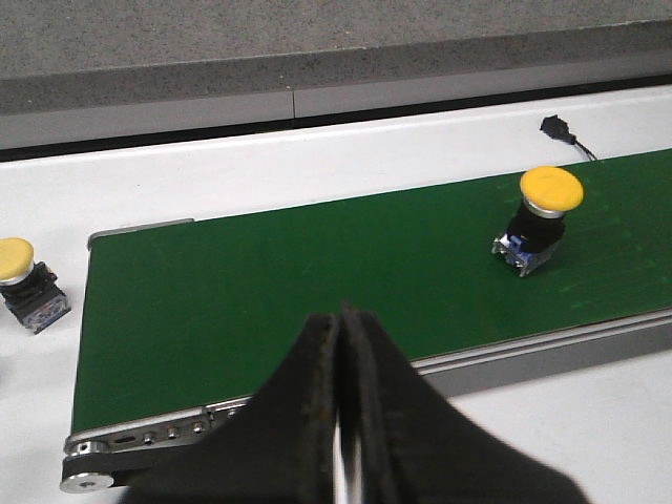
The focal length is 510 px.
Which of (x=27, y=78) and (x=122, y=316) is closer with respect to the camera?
(x=122, y=316)

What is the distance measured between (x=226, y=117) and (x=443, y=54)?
0.798ft

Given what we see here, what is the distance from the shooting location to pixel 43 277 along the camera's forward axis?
1.314 feet

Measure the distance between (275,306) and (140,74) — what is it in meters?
0.290

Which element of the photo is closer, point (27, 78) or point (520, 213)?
point (520, 213)

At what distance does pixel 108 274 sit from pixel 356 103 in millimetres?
336

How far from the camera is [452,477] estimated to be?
6.0cm

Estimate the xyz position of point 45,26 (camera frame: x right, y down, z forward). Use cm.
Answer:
(-30.2, -21.0, 53.9)

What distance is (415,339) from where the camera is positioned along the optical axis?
338mm

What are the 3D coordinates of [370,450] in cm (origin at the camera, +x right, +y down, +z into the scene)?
(0.5, 3.1, 7.3)

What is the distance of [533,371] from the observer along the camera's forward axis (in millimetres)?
385

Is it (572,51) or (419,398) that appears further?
(572,51)

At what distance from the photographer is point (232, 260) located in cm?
37.9

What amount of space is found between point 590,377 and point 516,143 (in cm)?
27.4

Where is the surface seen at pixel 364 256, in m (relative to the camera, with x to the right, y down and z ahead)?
(0.021, 0.021, 0.383)

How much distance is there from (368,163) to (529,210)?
0.801 feet

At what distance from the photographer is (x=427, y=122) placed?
1.966 ft

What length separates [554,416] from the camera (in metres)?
0.376

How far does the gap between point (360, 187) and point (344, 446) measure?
42.5 centimetres

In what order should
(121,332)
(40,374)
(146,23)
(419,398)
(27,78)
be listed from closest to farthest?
(419,398) → (121,332) → (40,374) → (27,78) → (146,23)

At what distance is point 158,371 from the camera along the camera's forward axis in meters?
0.323

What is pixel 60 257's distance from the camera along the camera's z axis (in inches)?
18.30

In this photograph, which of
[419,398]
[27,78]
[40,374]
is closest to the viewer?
[419,398]
